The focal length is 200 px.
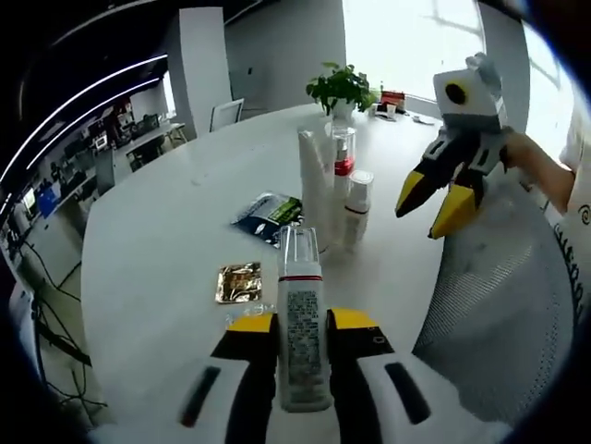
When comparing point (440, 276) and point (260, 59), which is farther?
point (260, 59)

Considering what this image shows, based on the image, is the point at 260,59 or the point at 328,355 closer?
the point at 328,355

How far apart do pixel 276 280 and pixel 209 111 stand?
9.450ft

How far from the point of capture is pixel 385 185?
412 millimetres

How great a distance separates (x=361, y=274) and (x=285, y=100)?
301.6 centimetres

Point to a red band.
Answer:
(343, 166)

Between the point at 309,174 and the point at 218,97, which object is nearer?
the point at 309,174

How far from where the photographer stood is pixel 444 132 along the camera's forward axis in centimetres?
15.7

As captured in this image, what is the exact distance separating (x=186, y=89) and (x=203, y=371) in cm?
292.0

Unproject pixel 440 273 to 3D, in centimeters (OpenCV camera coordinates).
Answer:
(21.2, 7.8, 23.0)

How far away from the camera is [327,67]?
845 mm

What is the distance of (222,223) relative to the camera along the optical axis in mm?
347

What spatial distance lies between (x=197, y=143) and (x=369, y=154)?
0.80m

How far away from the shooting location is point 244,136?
2.620ft

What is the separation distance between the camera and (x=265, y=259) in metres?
0.28

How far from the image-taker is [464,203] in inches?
4.12

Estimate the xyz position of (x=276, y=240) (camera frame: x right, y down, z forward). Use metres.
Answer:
(-0.036, 0.030, 0.303)

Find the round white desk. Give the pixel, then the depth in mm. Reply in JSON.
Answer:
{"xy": [166, 240], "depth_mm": 319}

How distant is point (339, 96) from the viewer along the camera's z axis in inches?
32.91
